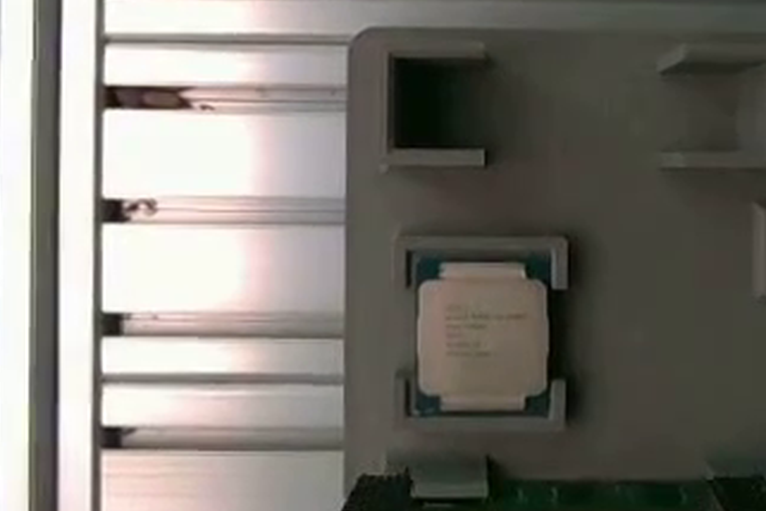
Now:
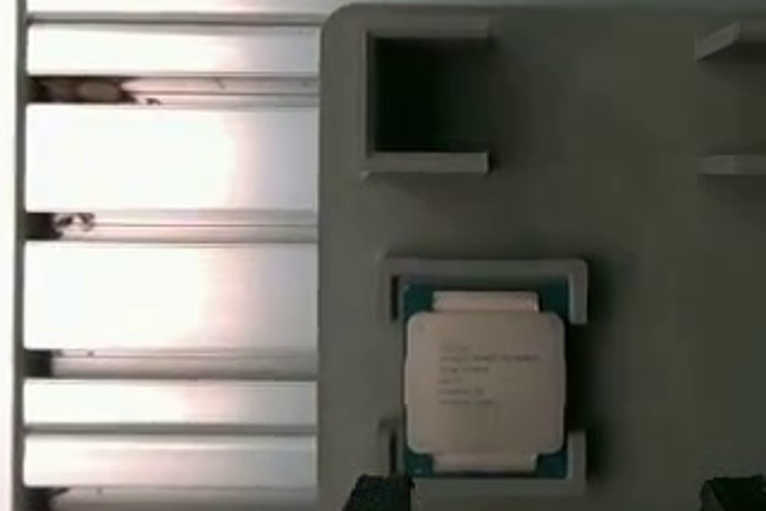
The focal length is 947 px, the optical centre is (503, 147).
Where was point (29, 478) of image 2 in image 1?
[106, 420]
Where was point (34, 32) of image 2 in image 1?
[109, 50]
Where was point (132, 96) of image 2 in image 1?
[189, 103]
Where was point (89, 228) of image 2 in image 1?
[153, 212]
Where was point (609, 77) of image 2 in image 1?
[585, 88]
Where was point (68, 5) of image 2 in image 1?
[137, 28]
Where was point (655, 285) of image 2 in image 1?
[623, 259]
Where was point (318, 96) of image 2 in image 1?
[345, 103]
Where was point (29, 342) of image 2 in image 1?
[106, 307]
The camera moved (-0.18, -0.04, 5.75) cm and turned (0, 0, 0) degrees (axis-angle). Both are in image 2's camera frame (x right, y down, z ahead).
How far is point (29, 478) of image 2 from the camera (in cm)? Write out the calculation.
Match in image 1: (106, 420)
Lens distortion: small
With the camera's turn undone = (106, 420) rotated by (0, 0, 0) degrees = (106, 420)
Disparity in x = 106 - 29 = 77 px
Pixels from centre = 106 - 503 = -397 px
Depth = (focal length * move right - pixels from centre * move ahead) / disparity = (947 * (-0.18) - (-397) * 5.75) / 77 = (-170.46 - (-2282.75)) / 77 = 2112.29 / 77 = 27.4 cm
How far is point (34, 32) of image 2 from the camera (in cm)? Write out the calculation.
Match in image 1: (109, 50)
Lens distortion: small
With the camera's turn undone = (109, 50) rotated by (0, 0, 0) degrees = (109, 50)
Disparity in x = 109 - 34 = 75 px
Pixels from centre = 109 - 503 = -394 px
Depth = (focal length * move right - pixels from centre * move ahead) / disparity = (947 * (-0.18) - (-394) * 5.75) / 75 = (-170.46 - (-2265.5)) / 75 = 2095.04 / 75 = 27.9 cm
